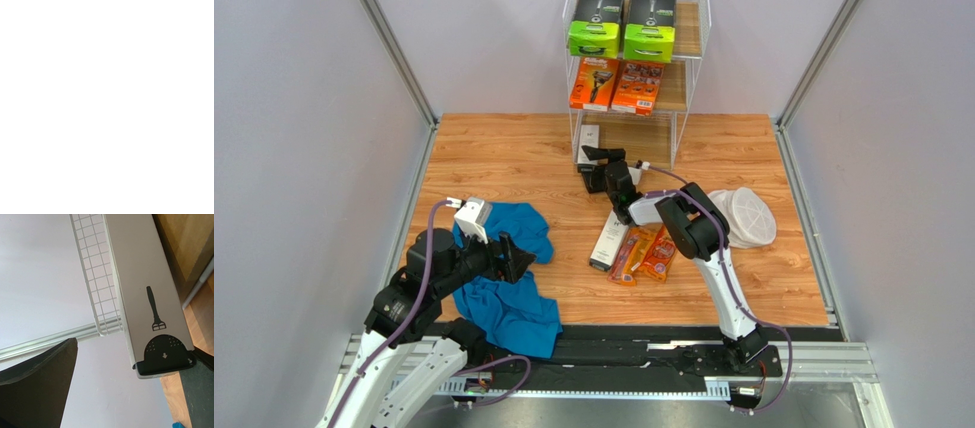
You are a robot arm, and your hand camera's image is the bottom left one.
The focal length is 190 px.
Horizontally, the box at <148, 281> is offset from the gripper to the right.
